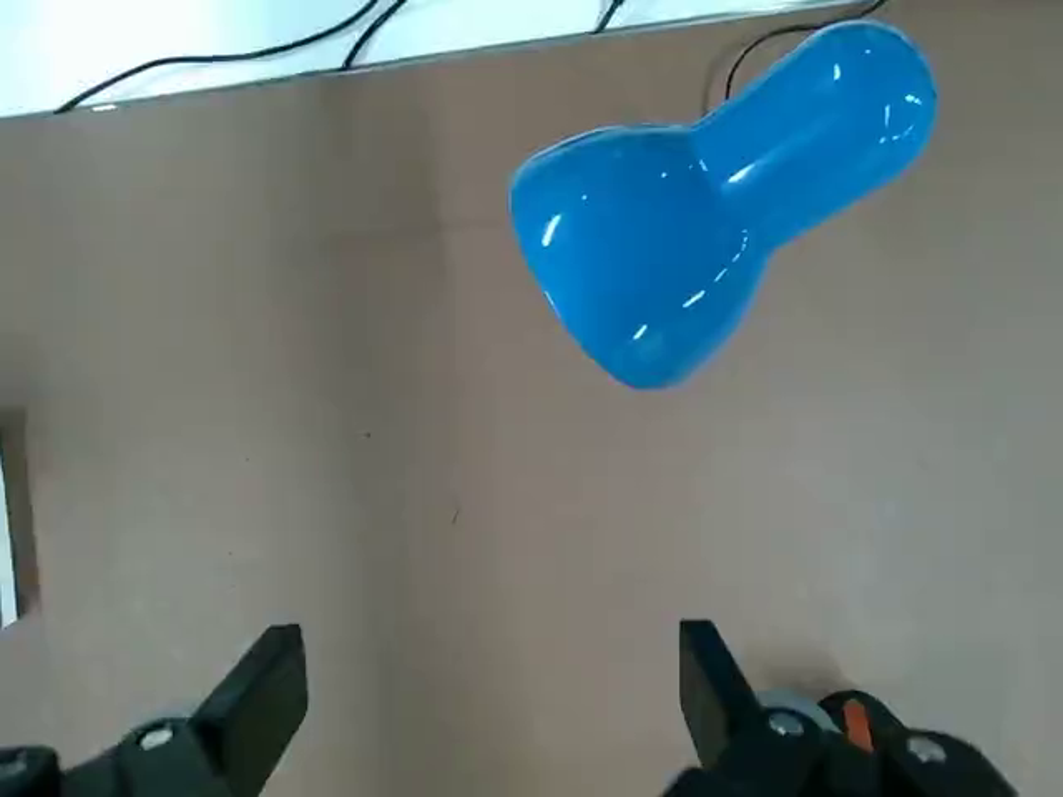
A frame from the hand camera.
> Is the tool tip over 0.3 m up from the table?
yes
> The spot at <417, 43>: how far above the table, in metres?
0.000 m
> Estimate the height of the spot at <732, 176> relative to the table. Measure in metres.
0.325 m
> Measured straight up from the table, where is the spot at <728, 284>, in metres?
0.309 m
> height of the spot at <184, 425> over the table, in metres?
0.000 m
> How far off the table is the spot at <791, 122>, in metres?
0.333 m
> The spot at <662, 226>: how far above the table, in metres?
0.318 m
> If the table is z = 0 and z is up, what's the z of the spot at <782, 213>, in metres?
0.322 m
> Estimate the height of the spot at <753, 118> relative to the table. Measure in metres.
0.328 m
